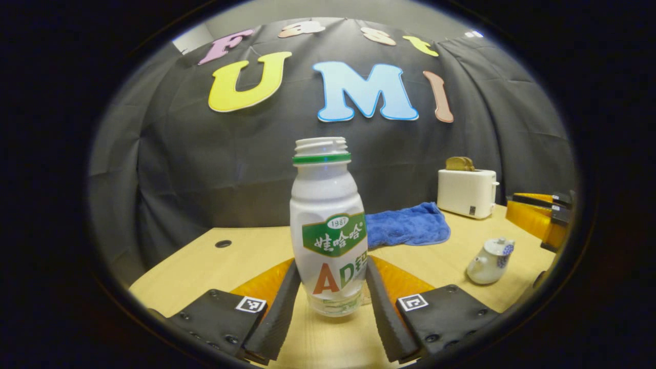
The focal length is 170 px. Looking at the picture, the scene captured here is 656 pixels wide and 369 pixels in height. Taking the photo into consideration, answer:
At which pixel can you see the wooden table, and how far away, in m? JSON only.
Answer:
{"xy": [246, 256], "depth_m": 0.331}

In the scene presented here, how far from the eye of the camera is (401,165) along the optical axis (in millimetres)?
499

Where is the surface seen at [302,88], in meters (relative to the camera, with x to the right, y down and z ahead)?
(-0.080, -0.352, 0.424)

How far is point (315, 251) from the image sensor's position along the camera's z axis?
0.093m

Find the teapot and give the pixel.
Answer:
[491, 261]

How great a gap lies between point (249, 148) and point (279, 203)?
0.220 meters

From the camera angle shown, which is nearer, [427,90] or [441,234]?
[441,234]

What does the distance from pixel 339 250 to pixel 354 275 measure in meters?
0.036

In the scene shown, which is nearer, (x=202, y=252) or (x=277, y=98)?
(x=202, y=252)

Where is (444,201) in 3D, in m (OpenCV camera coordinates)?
(0.435, 0.065, 0.486)

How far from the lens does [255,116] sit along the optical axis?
43.0 cm

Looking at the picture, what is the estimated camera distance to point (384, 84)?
43.3 centimetres

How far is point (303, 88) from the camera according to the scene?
0.425m

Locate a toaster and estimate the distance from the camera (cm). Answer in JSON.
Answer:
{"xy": [466, 192], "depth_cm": 37.9}

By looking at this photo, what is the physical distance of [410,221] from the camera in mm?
393

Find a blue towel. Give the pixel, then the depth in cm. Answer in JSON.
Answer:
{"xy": [407, 225], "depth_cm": 37.2}

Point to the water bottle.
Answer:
[328, 225]

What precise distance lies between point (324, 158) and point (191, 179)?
0.612m

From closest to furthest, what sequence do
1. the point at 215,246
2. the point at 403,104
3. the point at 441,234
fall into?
1. the point at 441,234
2. the point at 215,246
3. the point at 403,104

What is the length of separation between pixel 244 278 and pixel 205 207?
0.390m

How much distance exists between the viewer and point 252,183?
0.473 m

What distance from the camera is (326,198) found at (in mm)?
89
